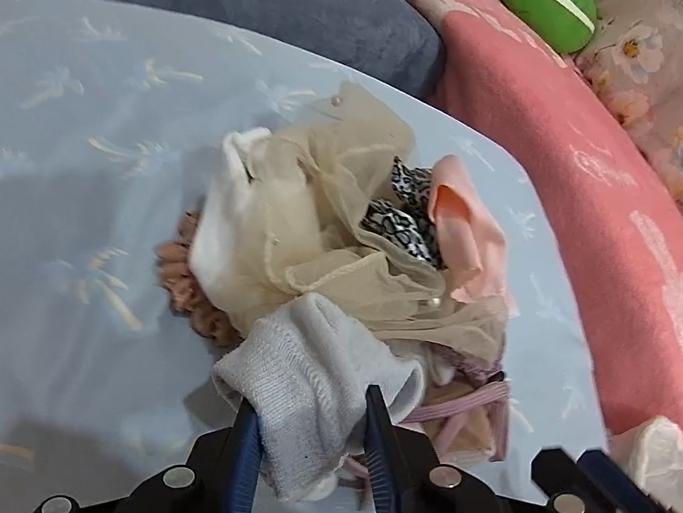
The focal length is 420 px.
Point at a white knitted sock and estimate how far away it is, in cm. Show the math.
Position in the image: (307, 362)
Edges: (260, 319), (360, 444)
Apparent size = sqrt((360 - 260)^2 + (444 - 319)^2) = 160 px
True size: about 4.7 cm
Depth = focal length * true size / apparent size = 420 * 4.7 / 160 = 12.3 cm
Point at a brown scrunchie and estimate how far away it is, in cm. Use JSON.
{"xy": [210, 322], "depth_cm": 18.5}
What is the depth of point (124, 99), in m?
0.230
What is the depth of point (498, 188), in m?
0.373
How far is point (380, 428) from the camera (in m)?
0.095
